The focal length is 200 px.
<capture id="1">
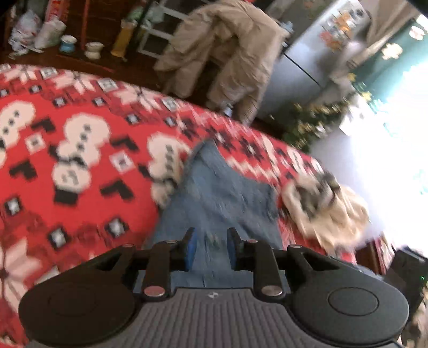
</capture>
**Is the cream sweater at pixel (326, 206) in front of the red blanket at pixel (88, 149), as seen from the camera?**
no

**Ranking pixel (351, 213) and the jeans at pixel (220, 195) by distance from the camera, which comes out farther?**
pixel (351, 213)

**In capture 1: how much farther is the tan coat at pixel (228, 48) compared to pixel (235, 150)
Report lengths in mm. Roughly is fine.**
373 millimeters

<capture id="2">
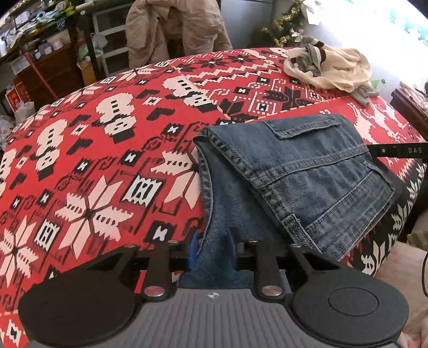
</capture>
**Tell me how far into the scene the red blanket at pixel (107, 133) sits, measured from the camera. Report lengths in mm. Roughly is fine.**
249 millimeters

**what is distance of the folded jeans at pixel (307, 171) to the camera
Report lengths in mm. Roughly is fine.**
182 millimeters

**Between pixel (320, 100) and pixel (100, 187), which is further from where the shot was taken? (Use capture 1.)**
pixel (320, 100)

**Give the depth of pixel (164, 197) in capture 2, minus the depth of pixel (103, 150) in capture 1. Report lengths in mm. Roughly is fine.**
-35 millimeters

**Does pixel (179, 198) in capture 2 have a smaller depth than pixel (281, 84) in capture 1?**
yes

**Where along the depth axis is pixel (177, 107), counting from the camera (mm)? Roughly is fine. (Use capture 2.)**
284 millimeters

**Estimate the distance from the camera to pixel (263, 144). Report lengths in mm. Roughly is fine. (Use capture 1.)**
463 millimeters

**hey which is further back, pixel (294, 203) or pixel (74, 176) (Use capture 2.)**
pixel (74, 176)

